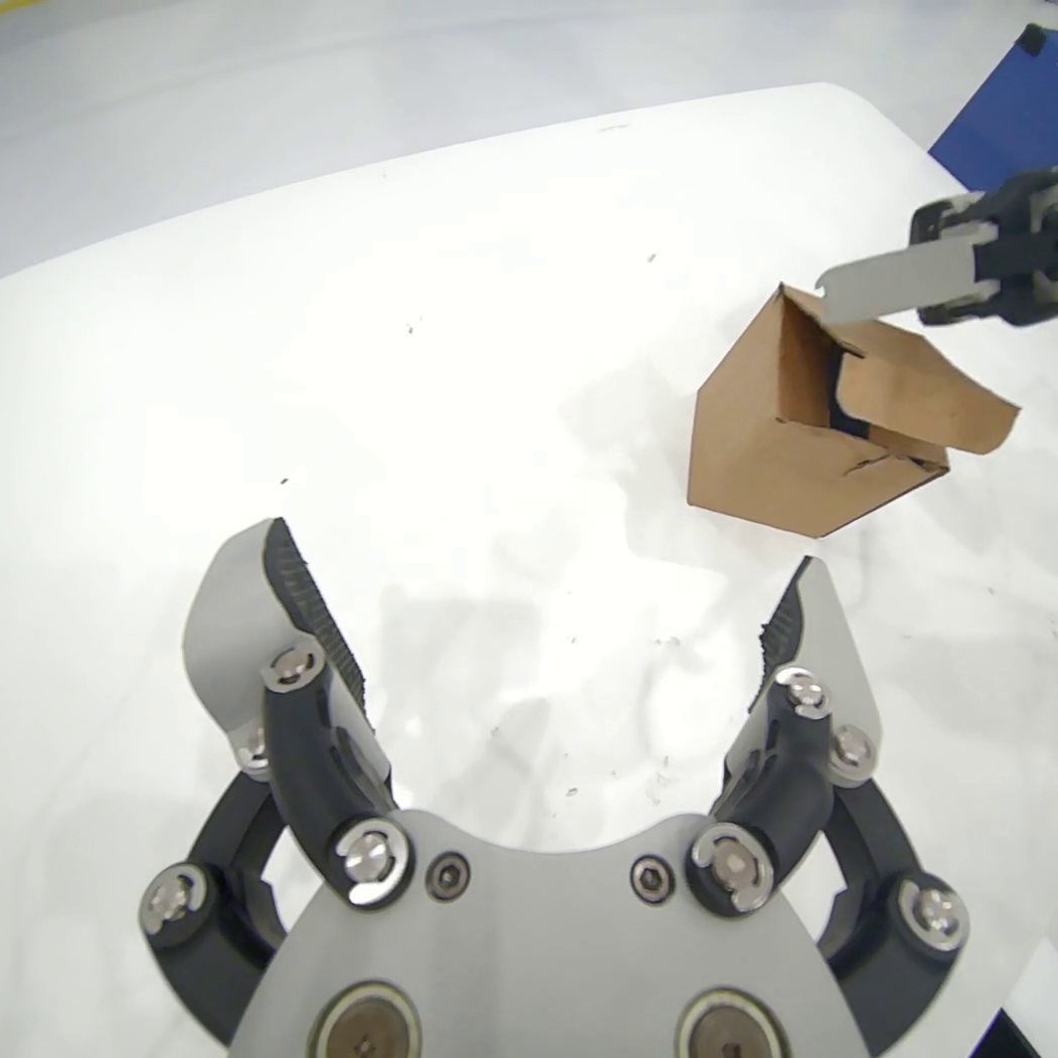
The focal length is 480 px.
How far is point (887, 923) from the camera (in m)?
0.060
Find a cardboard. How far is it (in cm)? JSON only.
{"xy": [780, 455], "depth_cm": 21.5}
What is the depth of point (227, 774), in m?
0.176
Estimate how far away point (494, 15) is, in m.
1.592
